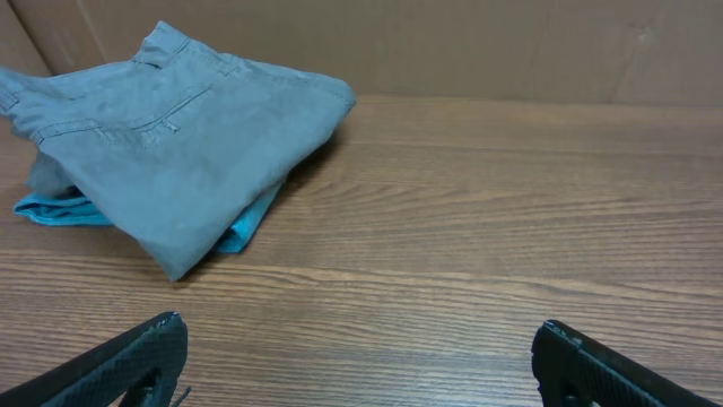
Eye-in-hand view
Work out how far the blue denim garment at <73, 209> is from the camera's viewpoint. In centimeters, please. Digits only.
32.7
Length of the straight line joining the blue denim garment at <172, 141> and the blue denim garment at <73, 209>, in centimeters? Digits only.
10.8
